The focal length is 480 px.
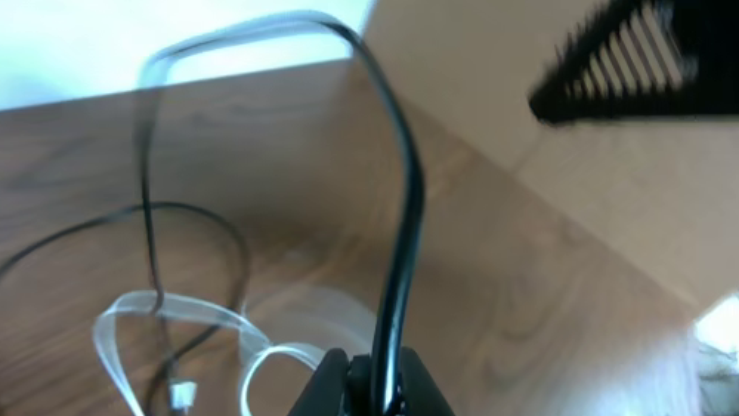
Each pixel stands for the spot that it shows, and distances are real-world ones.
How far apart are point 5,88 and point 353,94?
53.8 centimetres

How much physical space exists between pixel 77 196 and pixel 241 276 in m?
0.17

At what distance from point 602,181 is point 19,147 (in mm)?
833

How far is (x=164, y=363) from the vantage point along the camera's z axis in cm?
36.7

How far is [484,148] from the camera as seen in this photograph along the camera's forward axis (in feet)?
3.04

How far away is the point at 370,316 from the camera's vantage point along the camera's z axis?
494 millimetres

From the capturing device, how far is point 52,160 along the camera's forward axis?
1.530 ft

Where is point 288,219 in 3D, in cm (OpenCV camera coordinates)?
(-9.2, 1.3, 55.1)

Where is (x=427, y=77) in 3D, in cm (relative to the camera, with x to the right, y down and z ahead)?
(11.4, -25.4, 93.7)

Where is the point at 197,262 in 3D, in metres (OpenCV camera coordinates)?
(-0.161, 0.051, 0.451)

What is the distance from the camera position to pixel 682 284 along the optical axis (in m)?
0.82

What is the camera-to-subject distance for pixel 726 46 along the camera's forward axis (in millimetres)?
152

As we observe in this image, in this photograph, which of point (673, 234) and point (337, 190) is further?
point (673, 234)

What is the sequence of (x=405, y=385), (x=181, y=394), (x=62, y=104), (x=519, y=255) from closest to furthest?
(x=405, y=385) < (x=181, y=394) < (x=62, y=104) < (x=519, y=255)

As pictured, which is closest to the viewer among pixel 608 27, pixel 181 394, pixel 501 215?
pixel 608 27

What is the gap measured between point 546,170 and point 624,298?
0.846ft

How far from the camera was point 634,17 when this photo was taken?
168 millimetres

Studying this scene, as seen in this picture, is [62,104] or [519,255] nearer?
[62,104]

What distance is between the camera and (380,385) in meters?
0.08

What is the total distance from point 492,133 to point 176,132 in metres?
0.57

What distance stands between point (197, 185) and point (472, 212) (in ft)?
1.35

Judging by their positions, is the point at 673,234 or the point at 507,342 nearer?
the point at 507,342

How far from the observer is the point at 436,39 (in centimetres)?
90.2
